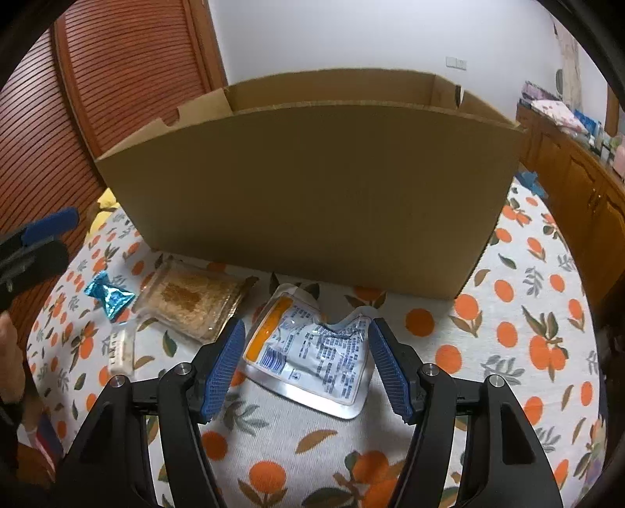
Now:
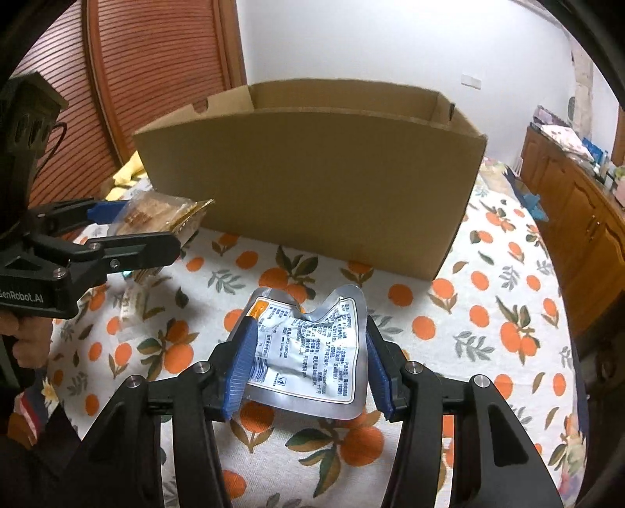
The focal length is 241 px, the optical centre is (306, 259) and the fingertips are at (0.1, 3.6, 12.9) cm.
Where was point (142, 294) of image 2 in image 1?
[127, 342]
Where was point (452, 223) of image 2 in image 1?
[482, 231]
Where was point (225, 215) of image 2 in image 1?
[207, 242]
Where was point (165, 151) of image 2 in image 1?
[138, 174]
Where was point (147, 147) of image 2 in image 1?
[116, 171]
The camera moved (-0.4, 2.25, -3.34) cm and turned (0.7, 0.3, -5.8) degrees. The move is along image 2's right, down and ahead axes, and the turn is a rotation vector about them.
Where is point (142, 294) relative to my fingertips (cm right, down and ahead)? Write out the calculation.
In image 1: (127, 342)
Lens distortion: too large to triangulate
Depth by eye ≈ 18.2 cm
Right of the camera ≈ -15.0 cm
Down from the camera ≈ 3.2 cm
Offset = (right, down, depth) - fingertips = (-15.0, 3.2, 18.2) - (0.1, 3.6, 12.9) = (-15.1, -0.4, 5.3) cm
Between the fingers? no
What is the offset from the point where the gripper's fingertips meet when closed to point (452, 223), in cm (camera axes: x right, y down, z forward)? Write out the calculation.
In image 1: (482, 231)
Lens distortion: too large to triangulate
Depth by eye ≈ 13.4 cm
Right of the camera ≈ 9.4 cm
Down from the camera ≈ -2.3 cm
Offset = (right, down, depth) - fingertips = (9.4, -2.3, 13.4) - (0.1, 3.6, 12.9) = (9.3, -5.9, 0.5) cm
Between the fingers? no
